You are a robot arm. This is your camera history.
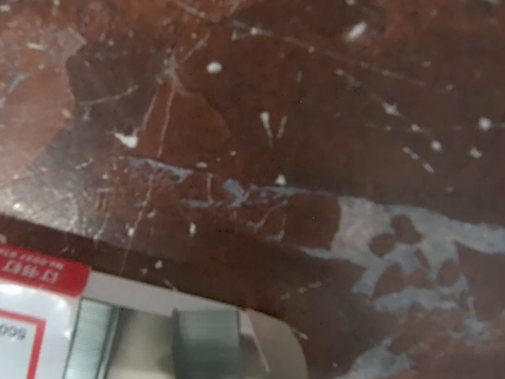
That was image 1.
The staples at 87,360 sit 9.6 centimeters from the camera.
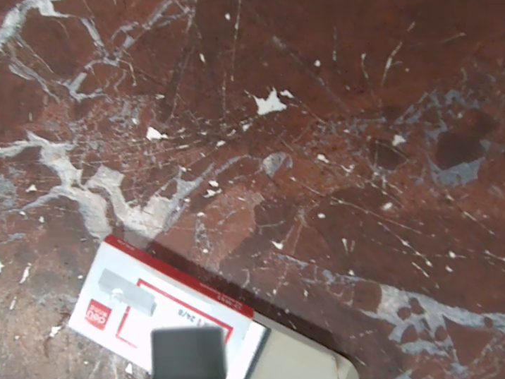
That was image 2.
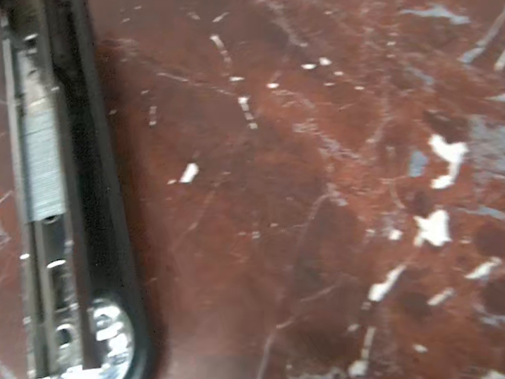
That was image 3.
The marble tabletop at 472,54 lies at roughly 17.3 centimeters from the camera.
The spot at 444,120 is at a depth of 16.9 centimeters.
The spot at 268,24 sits 19.0 centimeters from the camera.
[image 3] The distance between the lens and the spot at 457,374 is 15.1 centimeters.
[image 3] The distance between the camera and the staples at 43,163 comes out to 14.1 centimeters.
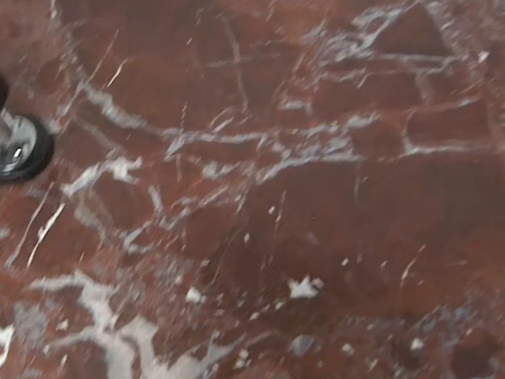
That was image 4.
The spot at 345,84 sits 27.5 centimeters from the camera.
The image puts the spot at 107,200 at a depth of 23.7 centimeters.
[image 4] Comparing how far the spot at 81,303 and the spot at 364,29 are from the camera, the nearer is the spot at 81,303.
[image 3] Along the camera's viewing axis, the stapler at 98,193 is 15.7 centimeters out.
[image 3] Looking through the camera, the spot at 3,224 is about 18.7 centimeters away.
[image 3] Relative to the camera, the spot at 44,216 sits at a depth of 13.7 centimeters.
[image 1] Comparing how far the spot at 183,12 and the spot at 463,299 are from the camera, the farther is the spot at 463,299.
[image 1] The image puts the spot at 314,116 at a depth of 9.2 centimeters.
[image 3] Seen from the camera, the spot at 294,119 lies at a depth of 17.8 centimeters.
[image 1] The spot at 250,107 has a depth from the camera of 9.0 centimeters.
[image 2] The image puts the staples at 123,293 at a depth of 19.7 centimeters.
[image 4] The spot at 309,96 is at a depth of 27.0 centimeters.
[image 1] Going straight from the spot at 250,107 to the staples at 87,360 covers 5.8 centimeters.
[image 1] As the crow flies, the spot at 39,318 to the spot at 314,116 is 6.4 centimeters.
